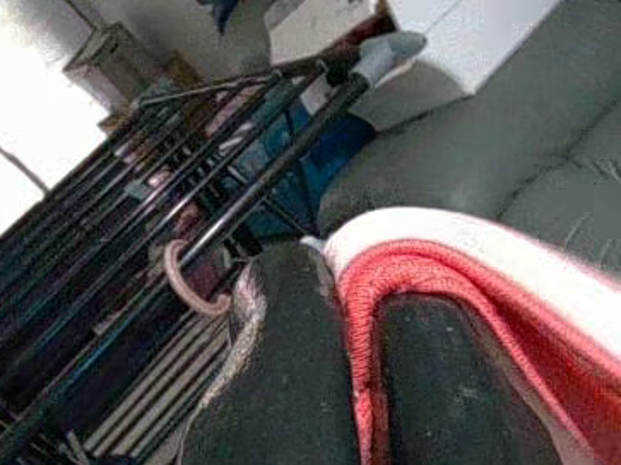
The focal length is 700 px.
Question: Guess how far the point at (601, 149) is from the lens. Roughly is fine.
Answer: Approx. 102 cm.

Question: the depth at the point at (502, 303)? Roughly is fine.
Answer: Approx. 8 cm.

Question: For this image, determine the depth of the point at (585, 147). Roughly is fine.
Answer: Approx. 105 cm.

